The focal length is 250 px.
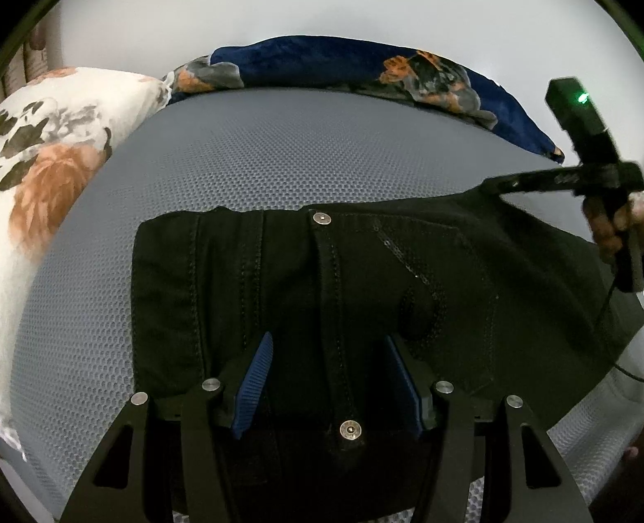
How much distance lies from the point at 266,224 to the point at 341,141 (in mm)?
181

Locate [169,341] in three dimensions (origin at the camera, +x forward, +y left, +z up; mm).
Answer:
(111, 80, -41)

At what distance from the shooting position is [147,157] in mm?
232

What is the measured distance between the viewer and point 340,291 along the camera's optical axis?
0.439 feet

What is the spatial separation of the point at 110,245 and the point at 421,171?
320 millimetres

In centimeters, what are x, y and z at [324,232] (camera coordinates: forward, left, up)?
(14.9, -0.2, 1.7)

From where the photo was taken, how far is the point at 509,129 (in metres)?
0.397

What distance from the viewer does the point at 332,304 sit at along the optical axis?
130 millimetres

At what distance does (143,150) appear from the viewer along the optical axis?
242mm

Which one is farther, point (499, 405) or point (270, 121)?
point (270, 121)

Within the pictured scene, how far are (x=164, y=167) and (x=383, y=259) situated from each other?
0.239 m

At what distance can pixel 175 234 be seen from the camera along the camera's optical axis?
0.461 feet

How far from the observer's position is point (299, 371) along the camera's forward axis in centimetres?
11.4

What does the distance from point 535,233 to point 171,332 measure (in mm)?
321

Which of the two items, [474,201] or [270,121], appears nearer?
[474,201]

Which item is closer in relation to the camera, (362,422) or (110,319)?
(362,422)

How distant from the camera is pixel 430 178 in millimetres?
255
